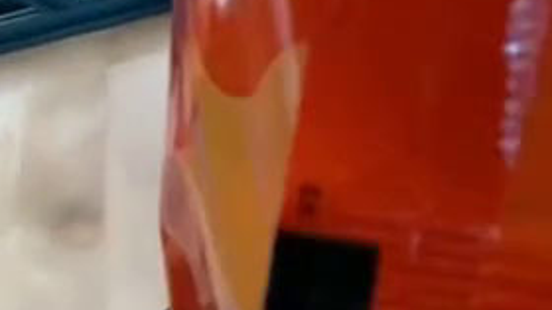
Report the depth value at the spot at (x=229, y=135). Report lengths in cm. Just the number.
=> 6.0
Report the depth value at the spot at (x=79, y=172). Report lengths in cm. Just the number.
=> 30.9
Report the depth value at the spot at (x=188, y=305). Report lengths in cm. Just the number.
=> 7.1
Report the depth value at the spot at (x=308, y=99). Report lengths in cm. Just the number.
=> 5.2
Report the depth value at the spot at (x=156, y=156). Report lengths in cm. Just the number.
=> 30.9
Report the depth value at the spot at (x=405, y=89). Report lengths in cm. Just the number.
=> 5.0
